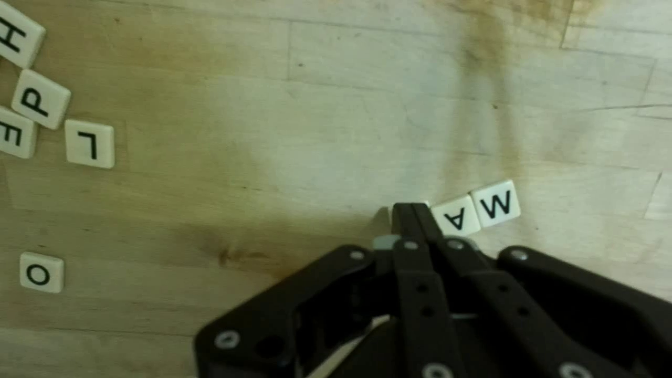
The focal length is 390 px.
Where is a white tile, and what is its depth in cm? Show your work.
Location: (40, 101)
Endpoints: (30, 118), (50, 79)
Apparent size = √((50 − 30)² + (118 − 79)²) = 44 px
Actual size ≈ 1.9 cm
Depth = focal length × actual size ÷ apparent size = 390 × 1.9 ÷ 44 = 16.8 cm
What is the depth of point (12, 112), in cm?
16.2
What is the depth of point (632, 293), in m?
0.102
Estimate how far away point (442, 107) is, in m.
0.165
